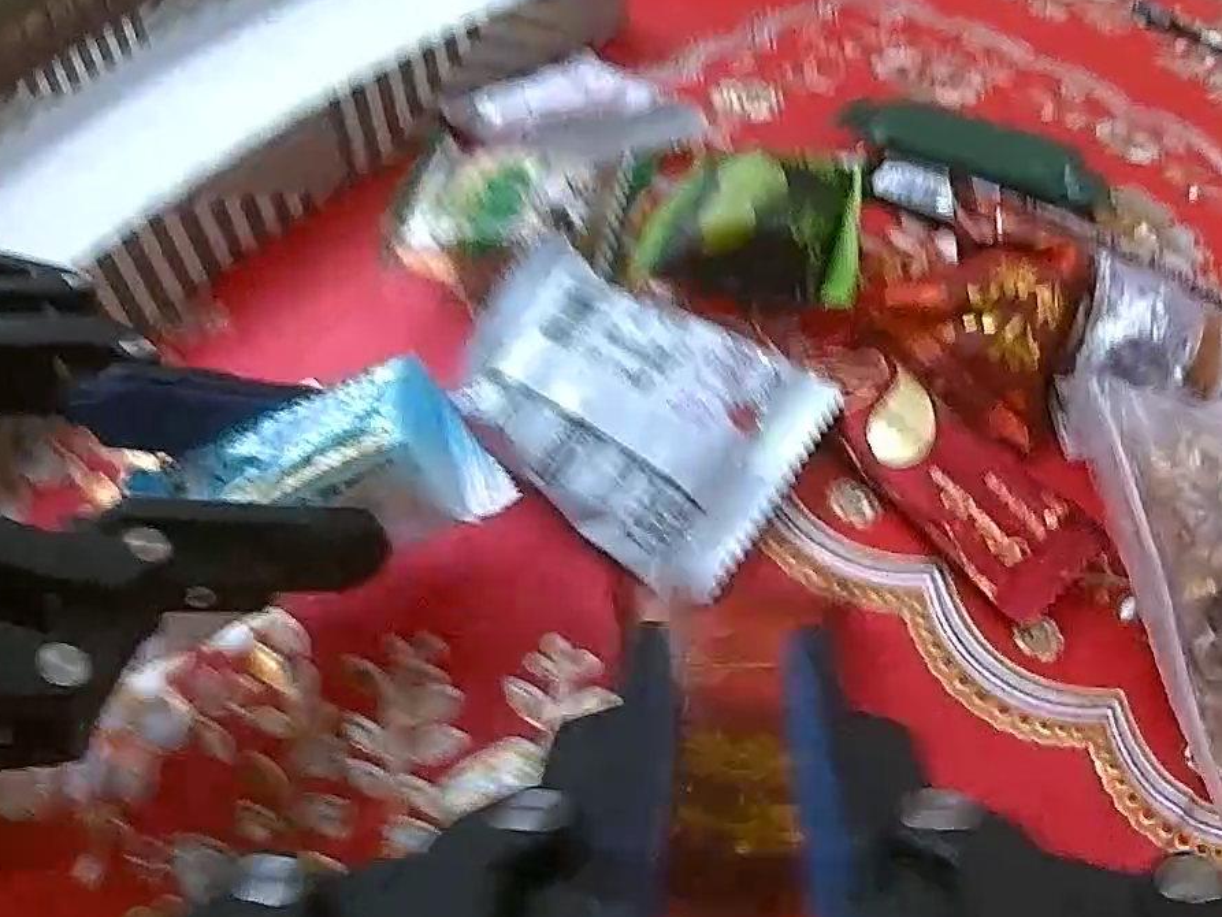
Query: Is a finger opening of 10 centimeters wide enough for the barcode packet @ (663,430)? Reply YES or NO.
Result: YES.
Query: The green packet @ (753,226) stays where it is. Does the barcode packet @ (663,430) need to move up or down in the image to get there?
Result: Up.
